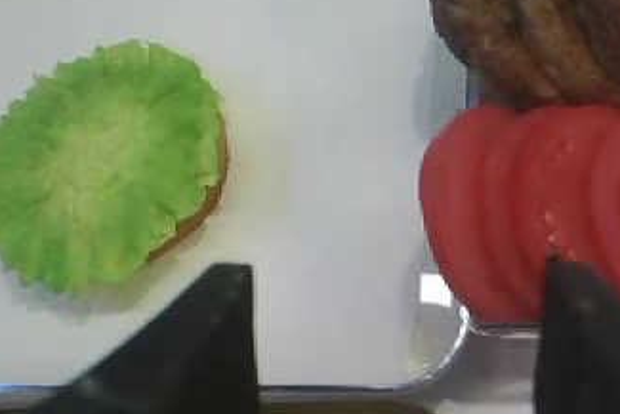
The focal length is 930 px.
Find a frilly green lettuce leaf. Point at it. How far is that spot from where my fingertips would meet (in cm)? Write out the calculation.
Where the fingertips would meet: pixel (394, 331), depth ≈ 12.2 cm
Frilly green lettuce leaf: pixel (107, 155), depth ≈ 41.1 cm
Ahead = object depth − fingertip depth = 41.1 − 12.2 = 28.9 cm
Right of the fingertips ≈ -12.7 cm
Down from the fingertips ≈ -1.9 cm
Straight-line distance = √(ahead² + right² + down²) = √(28.9² + (-12.7)² + (-1.9)²) = 31.6 cm
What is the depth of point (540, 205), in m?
0.317
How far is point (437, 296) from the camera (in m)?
0.364
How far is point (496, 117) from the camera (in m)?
0.335
